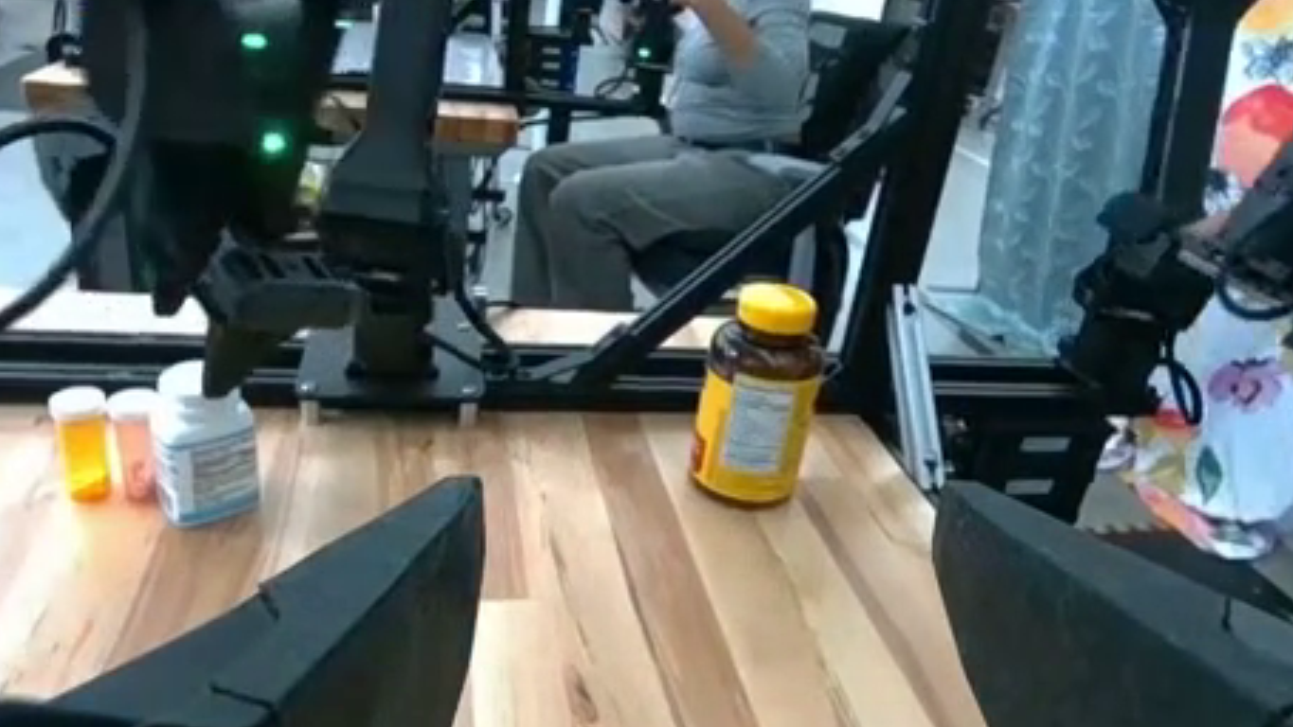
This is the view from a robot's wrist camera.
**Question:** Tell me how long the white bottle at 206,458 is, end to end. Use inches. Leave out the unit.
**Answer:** 3.6

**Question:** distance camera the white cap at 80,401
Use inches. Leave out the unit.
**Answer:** 20.0

